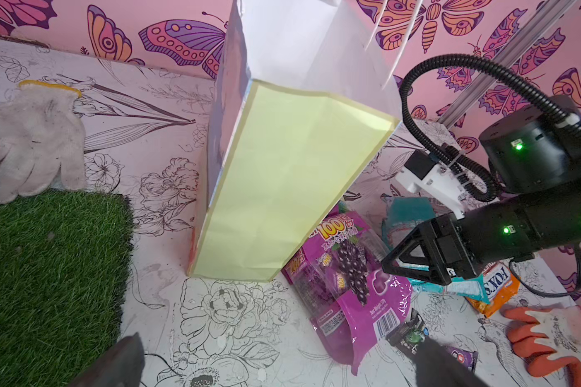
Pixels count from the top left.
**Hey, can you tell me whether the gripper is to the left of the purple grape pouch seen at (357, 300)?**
yes

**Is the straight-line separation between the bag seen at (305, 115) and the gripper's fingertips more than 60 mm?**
yes

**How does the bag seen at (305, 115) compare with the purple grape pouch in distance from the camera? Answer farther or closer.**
closer

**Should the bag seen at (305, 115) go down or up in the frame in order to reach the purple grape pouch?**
down

